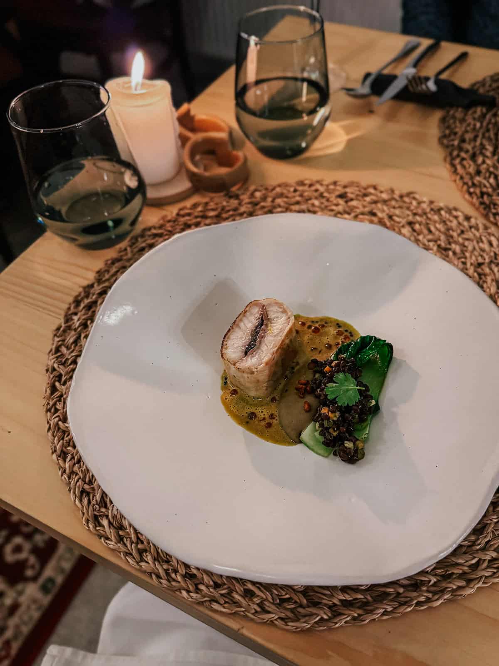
The span of the rolled fish fillet from edge to edge is 4.6cm.
The longest side of the clear drinking glass located at (76,162) is approximately 12.5cm.
Measured across, the clear drinking glass located at (76,162) comes to 7.7cm.
A grasp on the wooden bowl located at (214,162) requires a jaw opening of about 5.5cm.
Of the rolled fish fillet and the white pillar candle, nearest the camera position is the rolled fish fillet.
The object referred to as the white pillar candle is roughly 10.0cm long.
